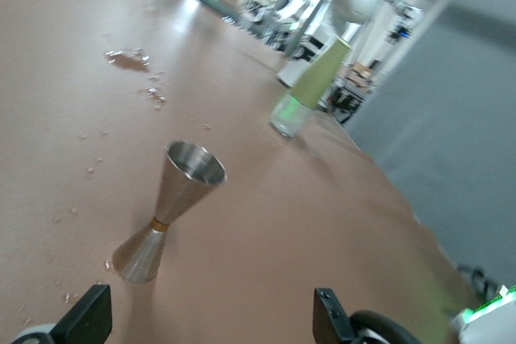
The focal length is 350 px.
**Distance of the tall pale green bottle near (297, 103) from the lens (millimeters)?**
767

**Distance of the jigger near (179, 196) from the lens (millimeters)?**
239

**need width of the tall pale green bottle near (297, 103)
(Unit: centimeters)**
6.3

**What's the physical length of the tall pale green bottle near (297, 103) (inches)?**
9.3

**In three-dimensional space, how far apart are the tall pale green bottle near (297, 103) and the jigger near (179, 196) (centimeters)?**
58.4

